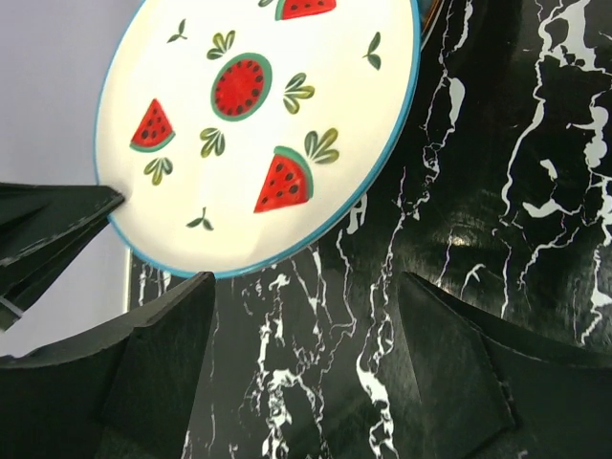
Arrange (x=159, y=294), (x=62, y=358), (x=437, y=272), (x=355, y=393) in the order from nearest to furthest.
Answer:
1. (x=62, y=358)
2. (x=437, y=272)
3. (x=355, y=393)
4. (x=159, y=294)

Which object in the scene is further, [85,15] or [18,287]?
[85,15]

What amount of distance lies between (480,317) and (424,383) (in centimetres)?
3.7

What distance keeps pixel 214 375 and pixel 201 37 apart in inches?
11.15

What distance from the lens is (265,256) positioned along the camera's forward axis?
0.18 m

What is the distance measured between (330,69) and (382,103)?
0.128ft

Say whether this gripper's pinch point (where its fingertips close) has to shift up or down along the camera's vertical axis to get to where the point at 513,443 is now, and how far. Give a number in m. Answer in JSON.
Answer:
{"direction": "down", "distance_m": 0.020}

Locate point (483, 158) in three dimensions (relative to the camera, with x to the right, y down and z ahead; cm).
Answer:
(9.6, -4.2, 20.7)

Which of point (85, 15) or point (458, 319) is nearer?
point (458, 319)

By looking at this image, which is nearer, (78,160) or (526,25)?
(526,25)

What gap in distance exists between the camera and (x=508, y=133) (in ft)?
0.65

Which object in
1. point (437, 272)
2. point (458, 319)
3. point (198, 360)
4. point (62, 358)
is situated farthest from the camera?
point (437, 272)

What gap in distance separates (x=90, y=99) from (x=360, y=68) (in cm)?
41.0

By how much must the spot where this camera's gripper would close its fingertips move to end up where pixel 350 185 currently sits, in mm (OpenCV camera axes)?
(19, -40, 13)

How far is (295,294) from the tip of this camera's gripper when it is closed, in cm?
14.3

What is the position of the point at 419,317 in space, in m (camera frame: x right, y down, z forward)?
(0.036, 0.028, 0.123)

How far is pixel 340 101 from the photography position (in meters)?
0.17

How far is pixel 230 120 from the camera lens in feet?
0.68

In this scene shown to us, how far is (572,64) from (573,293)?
11.3 cm

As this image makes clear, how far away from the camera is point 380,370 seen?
0.25m

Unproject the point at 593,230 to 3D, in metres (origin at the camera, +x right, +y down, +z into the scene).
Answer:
(0.137, -0.001, 0.179)

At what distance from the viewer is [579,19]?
180 millimetres

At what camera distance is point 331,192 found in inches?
6.62

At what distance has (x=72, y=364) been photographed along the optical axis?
0.207ft

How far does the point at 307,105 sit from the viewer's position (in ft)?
0.61

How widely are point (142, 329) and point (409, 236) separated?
179 mm

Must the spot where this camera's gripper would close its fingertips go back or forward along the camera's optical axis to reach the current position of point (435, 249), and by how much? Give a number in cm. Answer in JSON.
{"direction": "forward", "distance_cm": 7.5}
